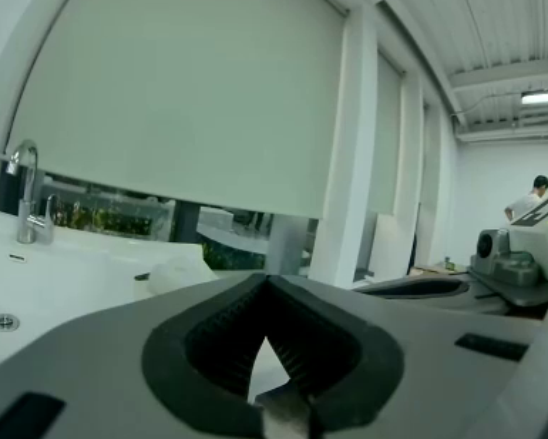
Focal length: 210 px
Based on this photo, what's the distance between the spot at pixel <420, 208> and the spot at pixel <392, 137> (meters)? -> 1.245 m
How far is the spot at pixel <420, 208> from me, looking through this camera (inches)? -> 99.1 in
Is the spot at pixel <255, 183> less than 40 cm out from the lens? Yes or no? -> No
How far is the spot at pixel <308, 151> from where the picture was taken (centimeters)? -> 116.3 cm
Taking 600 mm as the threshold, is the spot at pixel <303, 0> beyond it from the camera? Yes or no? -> Yes
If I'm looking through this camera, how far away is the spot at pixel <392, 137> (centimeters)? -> 178.5 cm
